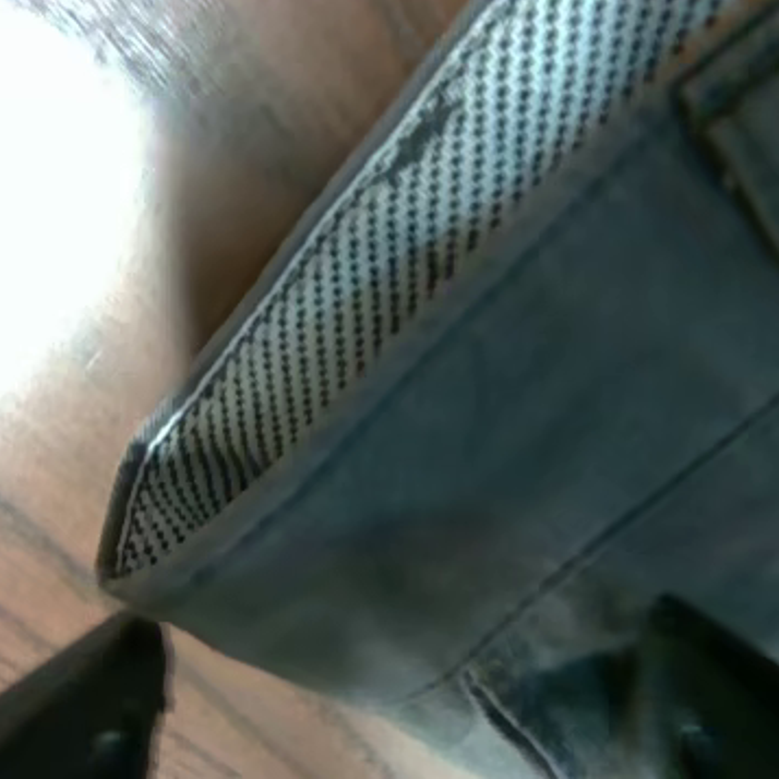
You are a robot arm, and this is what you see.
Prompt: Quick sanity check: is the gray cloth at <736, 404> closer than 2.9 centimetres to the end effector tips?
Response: No

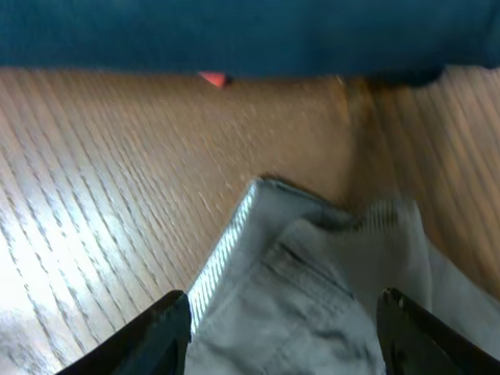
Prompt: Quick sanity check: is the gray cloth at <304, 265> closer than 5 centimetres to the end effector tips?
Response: No

